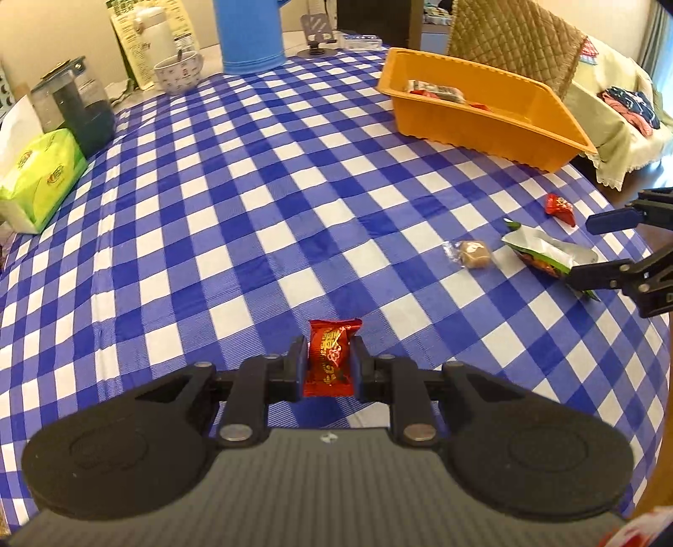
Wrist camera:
The scene depth at the spot at pixel 449,372 is 3.5 inches.
The depth of the spot at pixel 412,232 is 10.2 inches.
The camera sees the spot at pixel 243,75 at a depth of 19.7 inches.
Looking at the spot at pixel 384,304 and the spot at pixel 241,28, the one further back is the spot at pixel 241,28.
